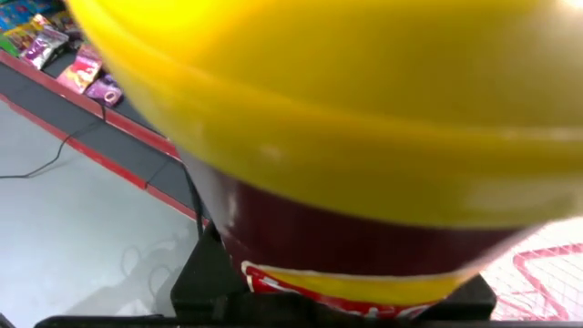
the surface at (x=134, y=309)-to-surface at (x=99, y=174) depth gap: 0.21 m
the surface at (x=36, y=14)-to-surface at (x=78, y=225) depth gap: 0.18 m
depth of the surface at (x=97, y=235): 1.19 m
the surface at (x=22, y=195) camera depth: 1.27 m
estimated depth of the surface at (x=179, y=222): 1.21 m
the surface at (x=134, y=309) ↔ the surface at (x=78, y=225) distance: 0.42 m
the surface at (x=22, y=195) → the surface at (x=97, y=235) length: 0.40 m
